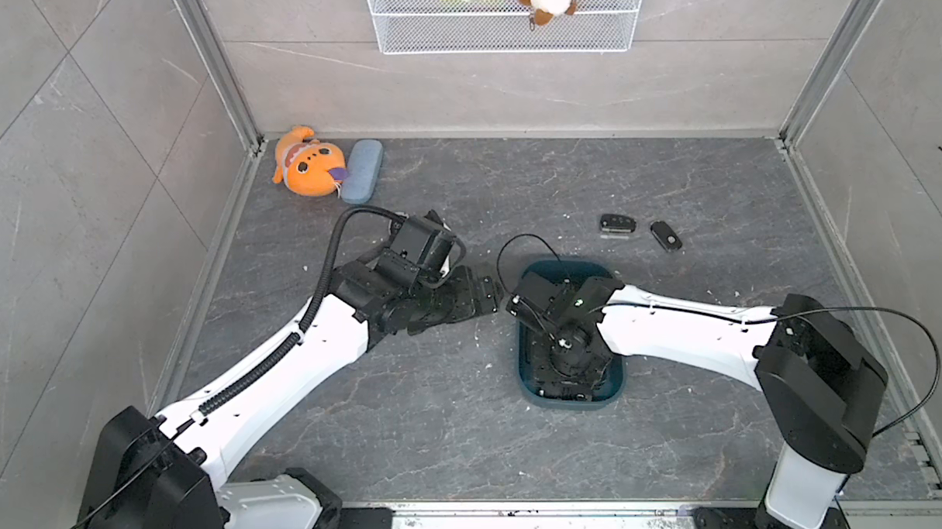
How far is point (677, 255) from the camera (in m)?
1.043
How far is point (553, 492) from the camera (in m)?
0.792
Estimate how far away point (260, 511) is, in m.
0.540
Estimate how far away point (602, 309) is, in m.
0.618
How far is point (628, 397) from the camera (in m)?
0.876
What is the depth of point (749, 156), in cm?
120.3
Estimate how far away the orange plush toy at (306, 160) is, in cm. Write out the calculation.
Edge pixels: (276, 154), (337, 167)
Real size ≈ 12.7 cm
Size in pixels = √((337 − 276)² + (167 − 154)²) = 62 px
Focal length ≈ 560 px
Distance from the camera = focal length × real size / size in pixels = 560 × 12.7 / 62 = 114.7 cm
